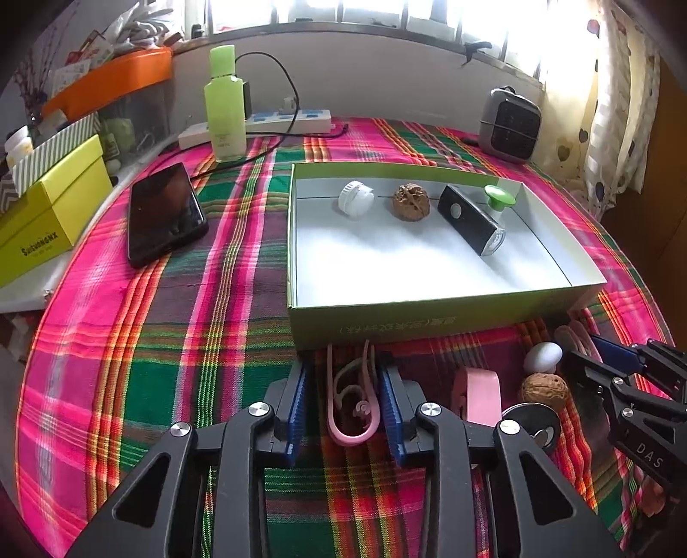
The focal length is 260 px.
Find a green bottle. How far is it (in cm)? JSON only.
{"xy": [224, 107], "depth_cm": 23.0}
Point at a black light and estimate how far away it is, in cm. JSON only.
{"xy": [470, 219], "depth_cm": 18.7}
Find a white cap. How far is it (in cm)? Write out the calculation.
Position in the image: (355, 200)
Opposite edges: (340, 191), (370, 208)
Span in the image = sqrt((370 - 340)^2 + (208 - 191)^2) = 34 px
Physical span ≈ 2.6 cm
Depth = focal length * physical span / span in the image = 260 * 2.6 / 34 = 19.9 cm
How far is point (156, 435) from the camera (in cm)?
9.4
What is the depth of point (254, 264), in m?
0.169
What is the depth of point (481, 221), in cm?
17.6
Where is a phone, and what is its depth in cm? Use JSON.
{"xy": [165, 213], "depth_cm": 19.1}
